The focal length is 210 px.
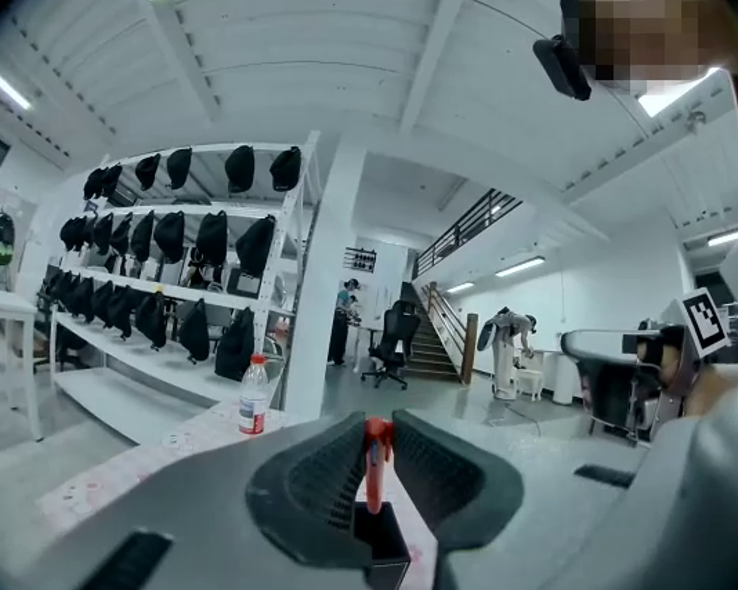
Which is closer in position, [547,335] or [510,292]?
[547,335]

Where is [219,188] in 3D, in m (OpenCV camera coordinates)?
(-1.150, -0.838, 1.341)

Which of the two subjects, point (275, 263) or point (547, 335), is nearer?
point (275, 263)

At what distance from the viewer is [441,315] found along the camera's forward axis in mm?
4488

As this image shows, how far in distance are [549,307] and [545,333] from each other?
1.543 ft

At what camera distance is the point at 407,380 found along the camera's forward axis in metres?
3.037

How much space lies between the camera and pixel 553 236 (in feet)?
9.033

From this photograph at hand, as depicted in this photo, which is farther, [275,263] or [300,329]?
[300,329]

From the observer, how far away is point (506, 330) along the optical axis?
269.4 cm

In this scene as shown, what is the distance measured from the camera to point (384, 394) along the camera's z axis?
7.221 feet

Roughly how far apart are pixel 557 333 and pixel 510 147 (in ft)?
9.561

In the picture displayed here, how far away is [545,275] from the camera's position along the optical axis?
3.184 metres

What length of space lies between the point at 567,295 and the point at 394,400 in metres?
3.276

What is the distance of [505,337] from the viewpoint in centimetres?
267.7

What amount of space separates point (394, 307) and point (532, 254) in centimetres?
307.0

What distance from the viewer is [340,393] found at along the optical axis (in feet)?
6.760

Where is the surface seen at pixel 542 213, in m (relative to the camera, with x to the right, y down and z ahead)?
(2.222, -1.098, 2.163)

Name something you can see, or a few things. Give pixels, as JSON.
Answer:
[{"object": "marker", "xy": [379, 464]}, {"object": "water bottle", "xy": [253, 393]}, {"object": "pen holder", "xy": [389, 556]}]
